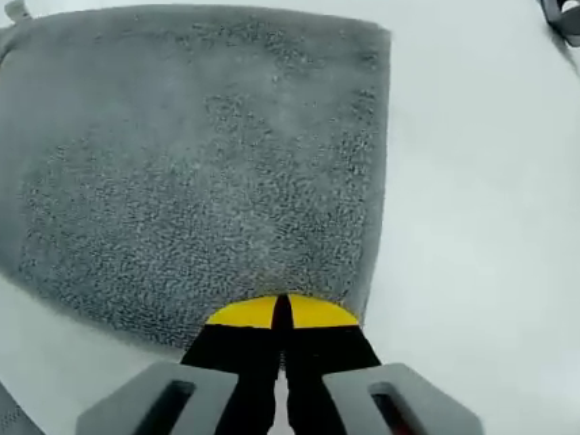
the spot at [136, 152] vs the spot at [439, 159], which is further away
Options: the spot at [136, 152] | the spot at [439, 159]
the spot at [439, 159]

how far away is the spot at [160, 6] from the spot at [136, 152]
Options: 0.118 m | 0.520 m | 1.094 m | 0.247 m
0.118 m

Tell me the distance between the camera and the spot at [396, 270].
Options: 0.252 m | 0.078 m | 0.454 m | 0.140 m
0.140 m

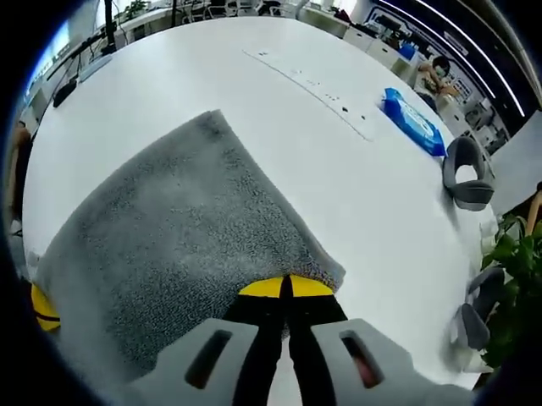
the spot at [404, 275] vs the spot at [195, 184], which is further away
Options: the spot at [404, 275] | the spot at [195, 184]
the spot at [404, 275]

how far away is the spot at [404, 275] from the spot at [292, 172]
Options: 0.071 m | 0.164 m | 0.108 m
0.164 m

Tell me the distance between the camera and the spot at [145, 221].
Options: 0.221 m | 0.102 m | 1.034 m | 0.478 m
0.102 m

